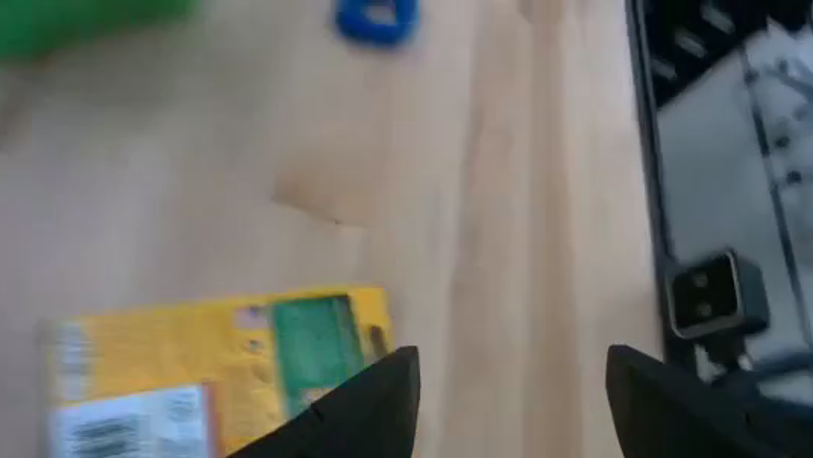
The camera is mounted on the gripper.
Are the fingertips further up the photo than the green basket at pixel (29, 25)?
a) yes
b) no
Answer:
b)
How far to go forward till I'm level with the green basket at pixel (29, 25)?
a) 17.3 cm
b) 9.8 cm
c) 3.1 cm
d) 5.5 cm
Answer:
b)
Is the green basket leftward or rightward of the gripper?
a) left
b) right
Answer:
a)
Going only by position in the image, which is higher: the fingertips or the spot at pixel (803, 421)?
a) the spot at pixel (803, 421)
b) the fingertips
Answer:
b)
